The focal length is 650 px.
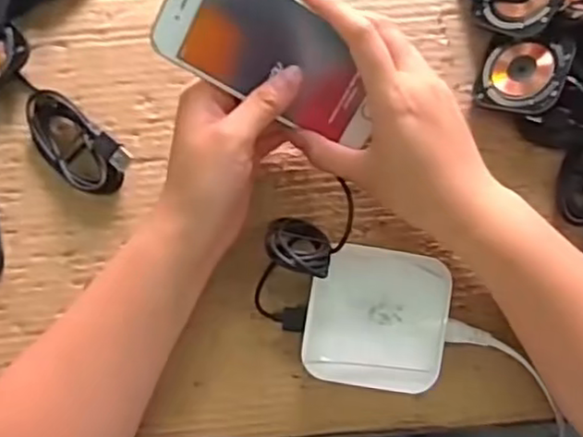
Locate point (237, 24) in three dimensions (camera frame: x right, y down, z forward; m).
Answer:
(-0.027, -0.105, 0.393)

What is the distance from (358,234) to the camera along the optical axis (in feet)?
1.477

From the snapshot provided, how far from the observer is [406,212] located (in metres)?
0.404

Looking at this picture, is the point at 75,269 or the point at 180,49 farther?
the point at 75,269

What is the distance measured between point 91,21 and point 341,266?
243 millimetres

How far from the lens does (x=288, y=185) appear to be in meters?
0.460

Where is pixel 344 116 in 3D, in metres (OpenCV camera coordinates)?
(0.035, -0.061, 0.417)

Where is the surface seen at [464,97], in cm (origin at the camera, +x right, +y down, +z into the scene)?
(12.2, -8.3, 46.2)

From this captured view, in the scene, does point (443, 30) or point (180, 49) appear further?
point (443, 30)

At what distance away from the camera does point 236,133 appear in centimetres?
38.6

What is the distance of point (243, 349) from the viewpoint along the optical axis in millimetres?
436

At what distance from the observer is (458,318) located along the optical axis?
0.430 meters

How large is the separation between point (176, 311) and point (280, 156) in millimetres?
129

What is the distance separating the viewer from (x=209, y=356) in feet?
1.463

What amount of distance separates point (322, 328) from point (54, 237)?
19.2cm

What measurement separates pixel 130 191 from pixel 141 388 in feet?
0.440

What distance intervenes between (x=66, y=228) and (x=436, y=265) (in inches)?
9.87

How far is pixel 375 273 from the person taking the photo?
1.363 ft

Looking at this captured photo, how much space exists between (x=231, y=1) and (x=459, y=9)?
175 mm

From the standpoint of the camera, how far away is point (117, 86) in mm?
484

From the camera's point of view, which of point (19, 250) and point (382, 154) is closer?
point (382, 154)
